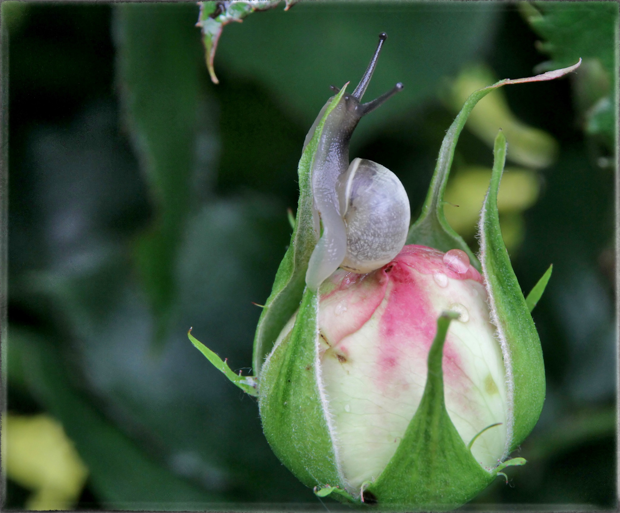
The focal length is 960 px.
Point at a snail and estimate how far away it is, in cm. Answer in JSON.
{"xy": [354, 194], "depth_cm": 8.3}
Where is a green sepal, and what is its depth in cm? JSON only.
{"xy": [511, 316], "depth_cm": 8.4}
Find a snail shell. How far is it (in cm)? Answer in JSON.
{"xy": [372, 215], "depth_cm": 8.2}
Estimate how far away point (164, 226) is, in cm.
11.7
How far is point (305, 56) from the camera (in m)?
0.12
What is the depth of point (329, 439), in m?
0.08
